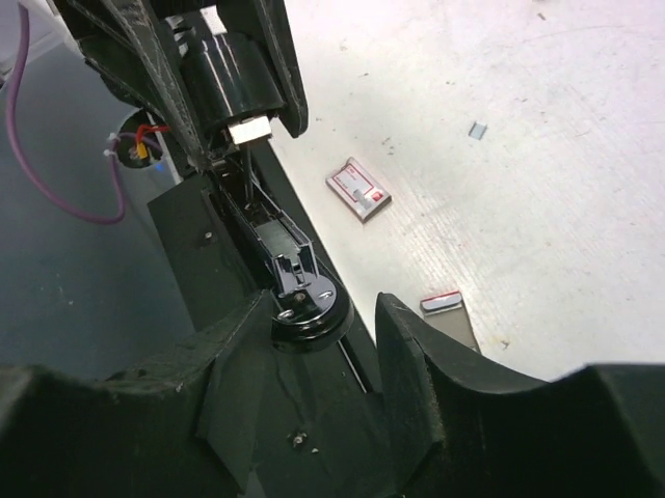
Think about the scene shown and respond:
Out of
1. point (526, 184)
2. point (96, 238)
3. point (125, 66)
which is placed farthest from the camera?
point (96, 238)

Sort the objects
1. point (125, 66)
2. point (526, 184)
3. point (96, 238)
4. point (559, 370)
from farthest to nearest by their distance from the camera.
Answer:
1. point (96, 238)
2. point (526, 184)
3. point (559, 370)
4. point (125, 66)

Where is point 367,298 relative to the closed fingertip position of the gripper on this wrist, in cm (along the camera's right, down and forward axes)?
(4.0, 3.3, 26.6)

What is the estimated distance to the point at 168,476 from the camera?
61 millimetres

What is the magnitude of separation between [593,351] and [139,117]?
59.6 centimetres

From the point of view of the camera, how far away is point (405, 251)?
0.420 meters

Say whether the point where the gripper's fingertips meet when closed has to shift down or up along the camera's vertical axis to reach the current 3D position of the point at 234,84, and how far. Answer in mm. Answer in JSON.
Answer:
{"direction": "up", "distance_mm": 65}

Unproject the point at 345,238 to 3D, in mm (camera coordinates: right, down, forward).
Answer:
(16, -10, 439)

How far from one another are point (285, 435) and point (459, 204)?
0.947 feet

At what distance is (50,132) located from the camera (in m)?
0.585

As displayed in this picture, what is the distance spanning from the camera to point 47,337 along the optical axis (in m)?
0.488

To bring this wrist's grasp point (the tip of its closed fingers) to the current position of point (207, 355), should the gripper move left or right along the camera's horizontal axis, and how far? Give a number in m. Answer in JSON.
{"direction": "left", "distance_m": 0.023}

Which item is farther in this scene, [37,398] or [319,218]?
[319,218]

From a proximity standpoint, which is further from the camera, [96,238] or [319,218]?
[96,238]

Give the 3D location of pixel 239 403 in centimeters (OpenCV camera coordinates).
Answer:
(-2.2, 3.7, 9.7)

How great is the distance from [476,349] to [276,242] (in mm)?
288

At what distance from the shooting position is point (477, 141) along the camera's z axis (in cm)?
43.6

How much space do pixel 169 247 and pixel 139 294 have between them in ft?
0.212

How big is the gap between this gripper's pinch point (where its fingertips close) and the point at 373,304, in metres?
0.270

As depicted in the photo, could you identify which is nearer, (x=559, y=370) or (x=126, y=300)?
(x=559, y=370)

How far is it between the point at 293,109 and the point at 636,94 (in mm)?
443

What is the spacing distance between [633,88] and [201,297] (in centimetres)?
50.6

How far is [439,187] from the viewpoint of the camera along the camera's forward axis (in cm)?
43.1

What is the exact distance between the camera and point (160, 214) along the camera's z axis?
1.635ft

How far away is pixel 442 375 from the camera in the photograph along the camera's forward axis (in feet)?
0.238

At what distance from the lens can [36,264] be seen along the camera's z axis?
1.716 feet

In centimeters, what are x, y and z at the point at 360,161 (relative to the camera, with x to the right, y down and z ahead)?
(3.3, -9.7, 46.2)
